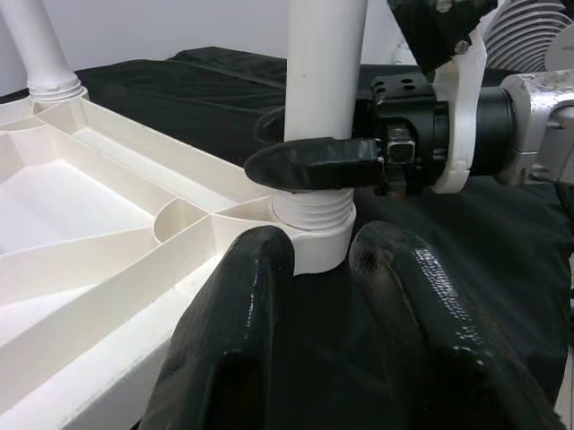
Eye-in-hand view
camera-to-point at (471, 154) distance	18.3 cm
camera-to-threaded socket at (314, 224) distance	21.5 cm
camera-to-point at (83, 156) distance	31.7 cm
